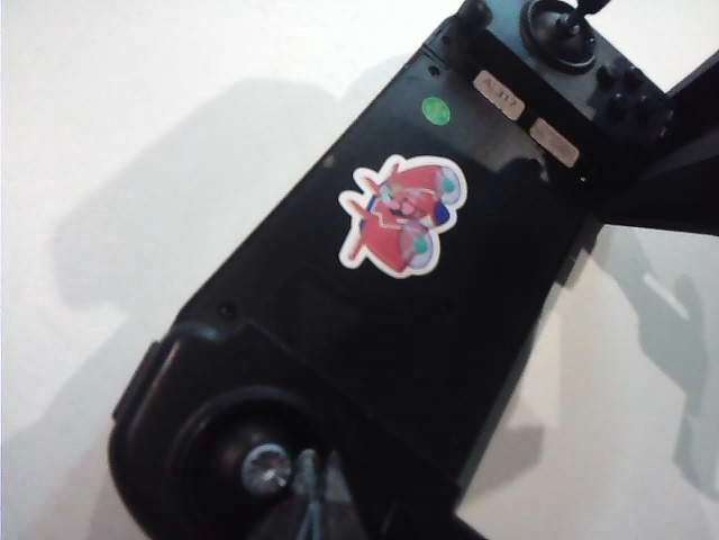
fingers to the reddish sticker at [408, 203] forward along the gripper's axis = 7.3 centimetres
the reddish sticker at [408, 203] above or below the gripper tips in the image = Above
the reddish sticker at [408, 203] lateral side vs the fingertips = Right
